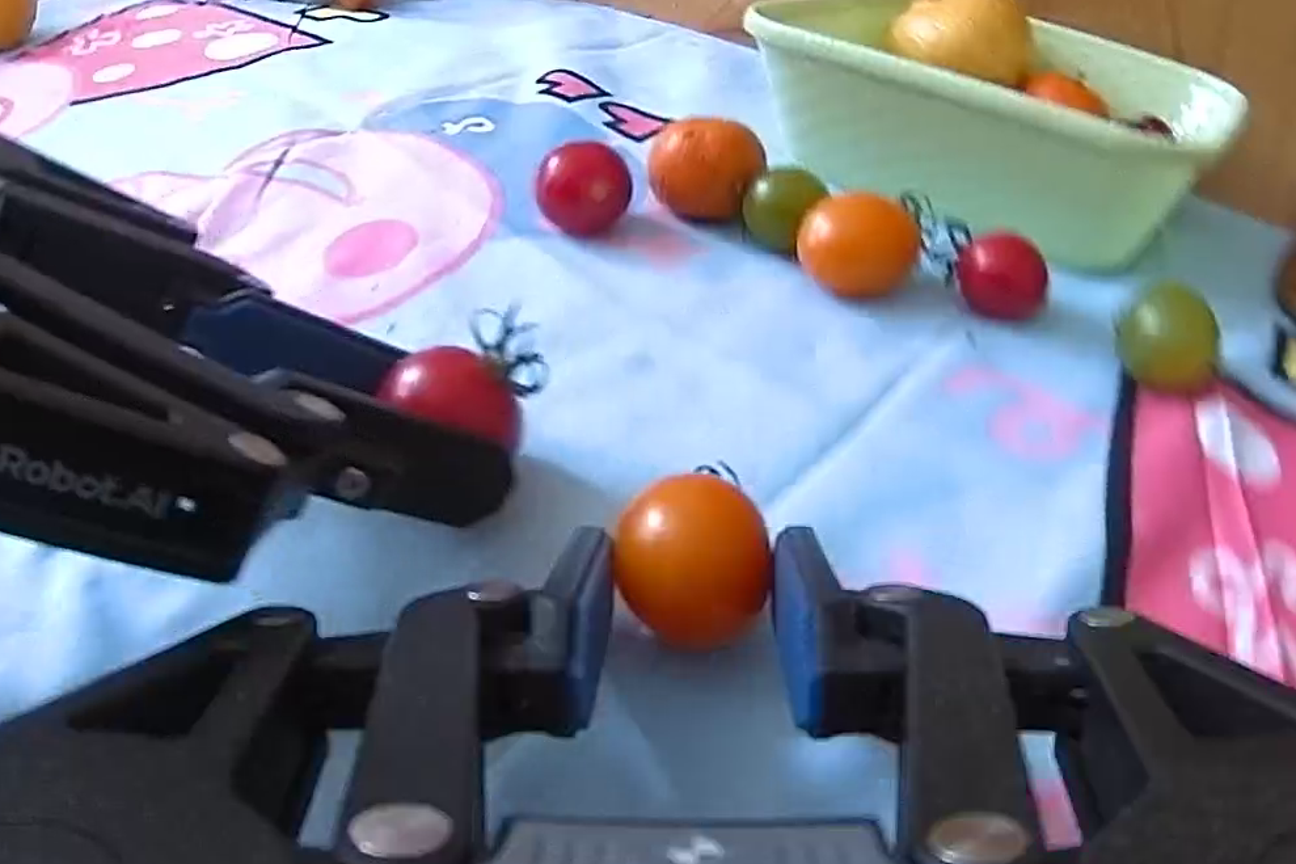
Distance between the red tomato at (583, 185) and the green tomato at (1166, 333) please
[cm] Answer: Around 16.6 cm, point to point.
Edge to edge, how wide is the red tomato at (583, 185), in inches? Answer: Looks like 1.1 in.
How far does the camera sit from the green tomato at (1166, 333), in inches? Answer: Roughly 9.0 in.
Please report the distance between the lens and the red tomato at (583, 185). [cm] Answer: I'd estimate 28.0 cm.
